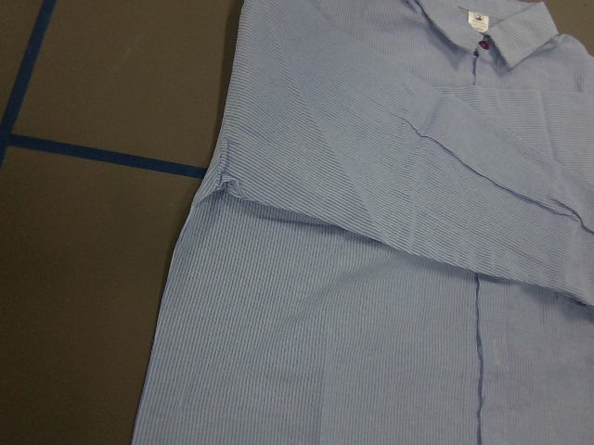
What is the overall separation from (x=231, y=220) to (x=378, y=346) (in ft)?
0.508

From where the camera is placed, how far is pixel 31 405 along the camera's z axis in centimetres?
28.1

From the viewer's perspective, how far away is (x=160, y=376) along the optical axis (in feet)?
0.992

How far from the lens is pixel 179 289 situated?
1.057 ft

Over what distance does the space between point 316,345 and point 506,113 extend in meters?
0.314

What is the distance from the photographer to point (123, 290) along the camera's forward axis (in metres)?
0.315

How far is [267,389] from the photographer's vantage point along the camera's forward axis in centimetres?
31.6

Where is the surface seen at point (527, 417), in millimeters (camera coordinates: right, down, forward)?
(192, 161, 359)

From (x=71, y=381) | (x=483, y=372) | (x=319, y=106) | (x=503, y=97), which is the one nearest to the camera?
(x=71, y=381)

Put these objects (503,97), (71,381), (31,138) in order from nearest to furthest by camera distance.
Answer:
(71,381)
(31,138)
(503,97)

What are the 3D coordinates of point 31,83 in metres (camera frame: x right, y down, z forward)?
(-0.211, -0.112, 0.340)

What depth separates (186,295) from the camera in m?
0.322

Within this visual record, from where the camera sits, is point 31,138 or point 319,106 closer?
point 31,138

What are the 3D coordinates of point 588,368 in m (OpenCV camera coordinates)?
(0.262, 0.129, 0.386)

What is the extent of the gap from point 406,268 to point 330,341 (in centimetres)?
9.2

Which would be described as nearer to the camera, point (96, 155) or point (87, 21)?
point (96, 155)

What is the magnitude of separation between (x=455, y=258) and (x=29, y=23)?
1.349 ft

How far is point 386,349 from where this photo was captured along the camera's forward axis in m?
0.346

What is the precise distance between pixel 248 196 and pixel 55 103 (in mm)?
168

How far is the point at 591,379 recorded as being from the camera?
15.11 inches

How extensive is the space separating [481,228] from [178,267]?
0.271 m

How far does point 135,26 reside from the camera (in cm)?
37.6
